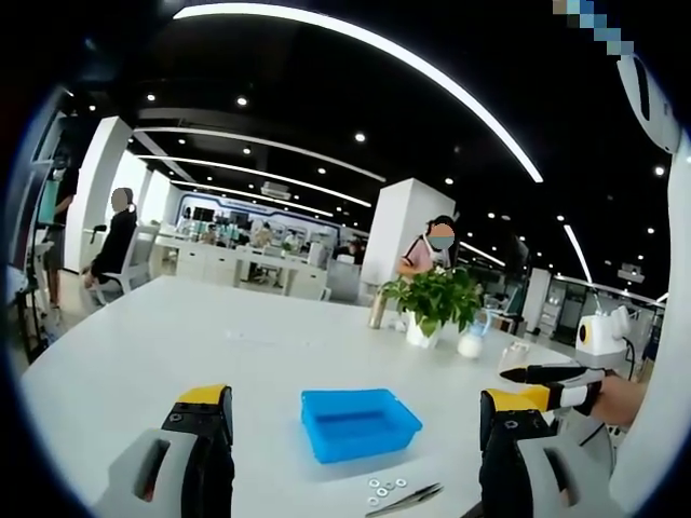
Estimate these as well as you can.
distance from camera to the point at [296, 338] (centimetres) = 67
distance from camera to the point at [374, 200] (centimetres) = 467
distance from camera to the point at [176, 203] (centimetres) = 403
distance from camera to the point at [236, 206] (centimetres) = 455
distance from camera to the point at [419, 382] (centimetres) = 56
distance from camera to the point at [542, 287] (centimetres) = 444
